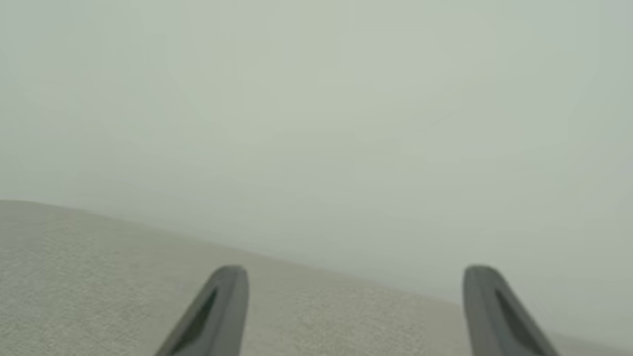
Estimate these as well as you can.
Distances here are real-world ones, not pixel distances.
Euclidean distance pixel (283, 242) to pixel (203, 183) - 13.7 centimeters
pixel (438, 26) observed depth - 56.8 centimeters
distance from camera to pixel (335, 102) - 63.9 centimeters
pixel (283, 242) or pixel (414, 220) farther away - pixel (283, 242)
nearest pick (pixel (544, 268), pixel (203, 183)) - pixel (544, 268)
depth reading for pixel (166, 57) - 73.1 centimeters
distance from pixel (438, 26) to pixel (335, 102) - 14.0 centimeters
